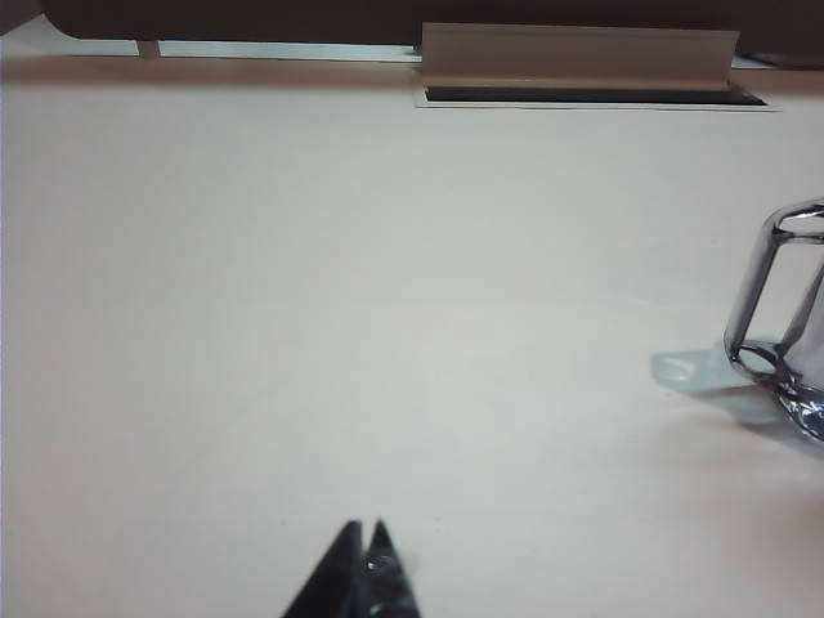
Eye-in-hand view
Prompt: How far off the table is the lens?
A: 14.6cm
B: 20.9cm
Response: B

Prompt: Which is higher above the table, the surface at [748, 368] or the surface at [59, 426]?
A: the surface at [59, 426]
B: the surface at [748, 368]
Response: B

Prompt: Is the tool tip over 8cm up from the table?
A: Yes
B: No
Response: A

